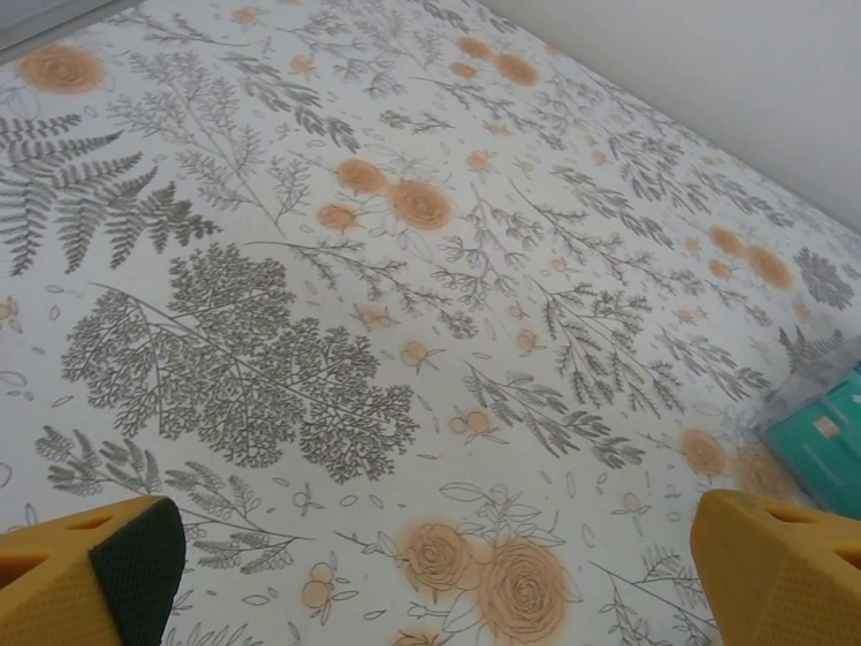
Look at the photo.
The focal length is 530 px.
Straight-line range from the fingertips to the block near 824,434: 30.5 cm.
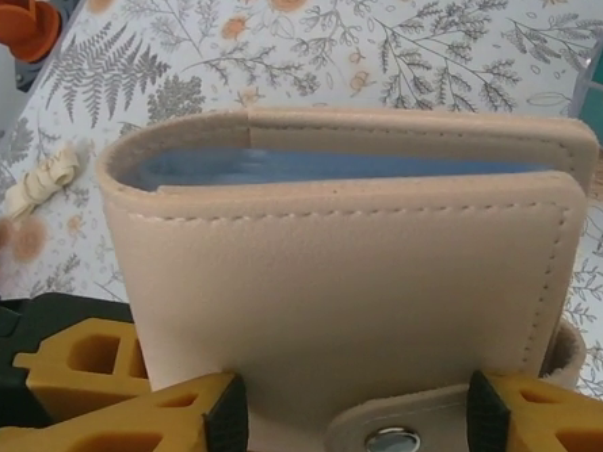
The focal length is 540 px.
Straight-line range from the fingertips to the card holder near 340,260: 3.2 cm.
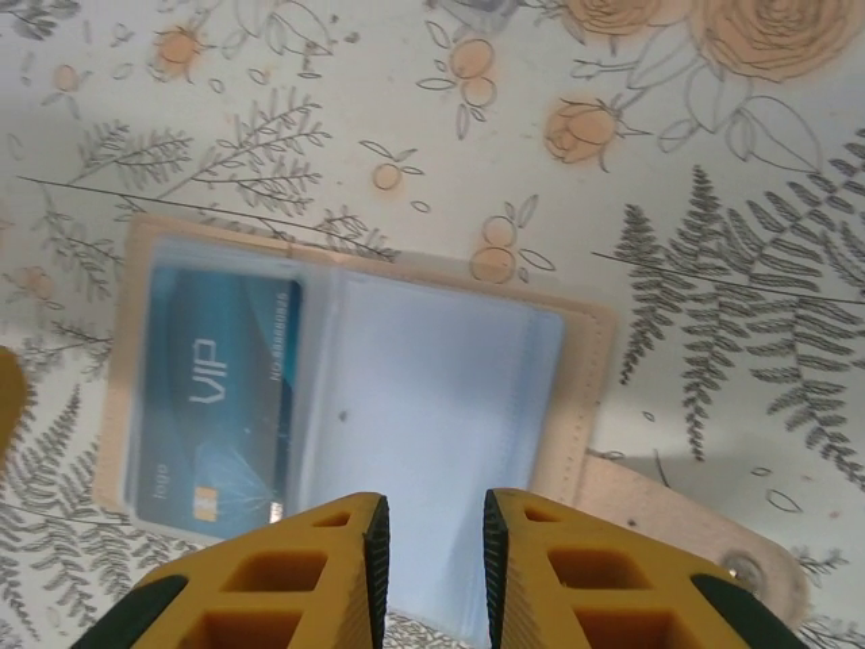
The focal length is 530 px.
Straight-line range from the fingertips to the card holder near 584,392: 7.2 cm.
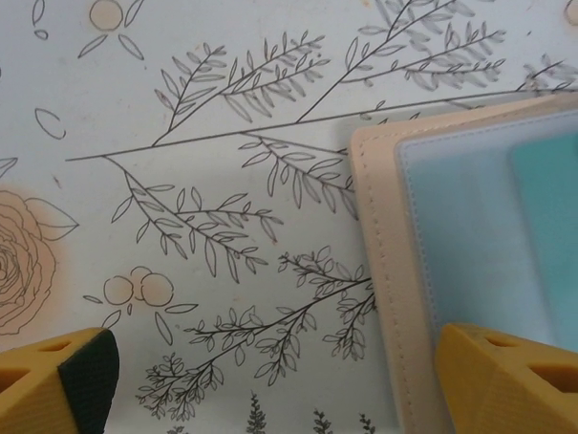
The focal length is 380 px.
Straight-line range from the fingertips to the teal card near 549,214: 8.0 cm.
